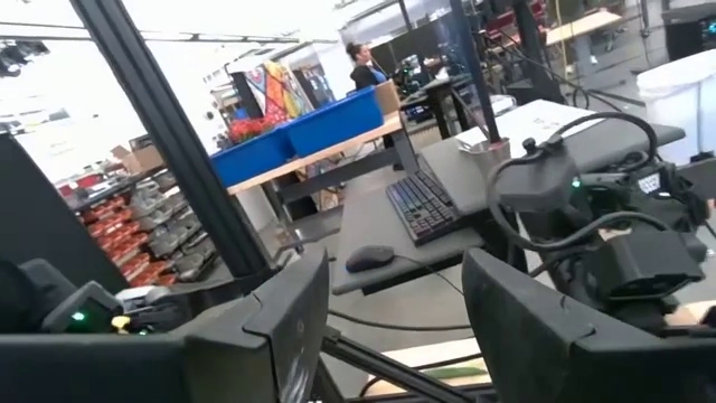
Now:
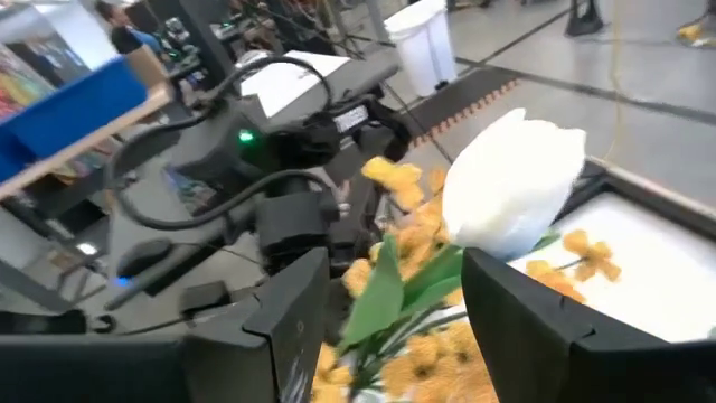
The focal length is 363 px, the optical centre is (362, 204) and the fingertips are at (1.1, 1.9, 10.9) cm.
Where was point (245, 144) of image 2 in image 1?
[574, 190]
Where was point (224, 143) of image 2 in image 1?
[562, 185]
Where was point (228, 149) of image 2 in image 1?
[564, 190]
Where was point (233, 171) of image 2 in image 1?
[558, 211]
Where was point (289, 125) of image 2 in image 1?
[602, 181]
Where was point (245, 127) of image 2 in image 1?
[575, 173]
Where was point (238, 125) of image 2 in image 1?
[572, 171]
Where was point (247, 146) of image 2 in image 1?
[575, 191]
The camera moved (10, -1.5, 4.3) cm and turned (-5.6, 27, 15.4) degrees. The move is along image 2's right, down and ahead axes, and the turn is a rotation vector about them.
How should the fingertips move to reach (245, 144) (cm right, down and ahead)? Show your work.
Match in image 1: (574, 190)
Lens distortion: small
Without the rotation = (574, 190) rotated by (5.6, -27, -15.4) degrees = (372, 130)
Parallax in x = 372 − 245 = 127 px
Pixels from centre = 372 − 362 = 10 px
Depth = (focal length × move right − pixels from centre × move ahead) / parallax = (363 × 10 − 10 × 4.3) / 127 = (3630 − 43) / 127 = 3587 / 127 = 28.2 cm
Right of the camera = (x − centre x) × depth / focal length = (245 − 362) × 28.2 / 363 = -9.1 cm
Down from the camera = (y − centre y) × depth / focal length = (144 − 204) × 28.2 / 363 = -4.7 cm
From the fingertips = (right, down, depth) − fingertips = (-9.1, -4.7, 28.2) − (1.1, 1.9, 10.9) = (-10.2, -6.6, 17.3) cm
If I closed now, would that point be between the fingertips? no
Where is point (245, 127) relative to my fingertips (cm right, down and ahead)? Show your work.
Match in image 1: (575, 173)
Lens distortion: small
Without the rotation = (575, 173) rotated by (5.6, -27, -15.4) degrees = (369, 115)
Parallax in x = 369 − 245 = 124 px
Pixels from centre = 369 − 362 = 7 px
Depth = (focal length × move right − pixels from centre × move ahead) / parallax = (363 × 10 − 7 × 4.3) / 124 = (3630 − 30.1) / 124 = 3599.9 / 124 = 29.0 cm
Right of the camera = (x − centre x) × depth / focal length = (245 − 362) × 29.0 / 363 = -9.3 cm
Down from the camera = (y − centre y) × depth / focal length = (127 − 204) × 29.0 / 363 = -6.2 cm
From the fingertips = (right, down, depth) − fingertips = (-9.3, -6.2, 29.0) − (1.1, 1.9, 10.9) = (-10.4, -8.1, 18.1) cm
If I closed now, would that point be between the fingertips? no
